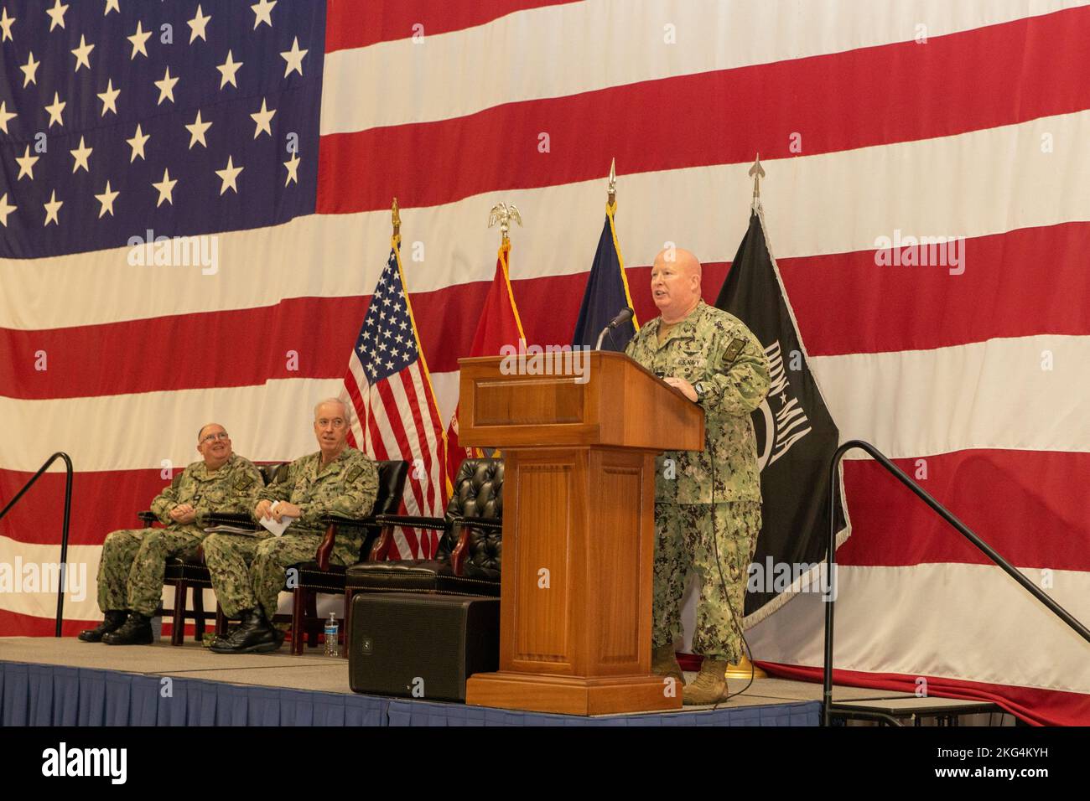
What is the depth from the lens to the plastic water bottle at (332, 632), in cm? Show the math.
Edges: (331, 612), (331, 657)
True span parallel to the image plane ≈ 20.3 cm
Span in pixels = 657 - 612 = 45 px
Focal length ≈ 1350 px
Distance = focal length * true span / span in pixels = 1350 * 20.3 / 45 = 609.0 cm
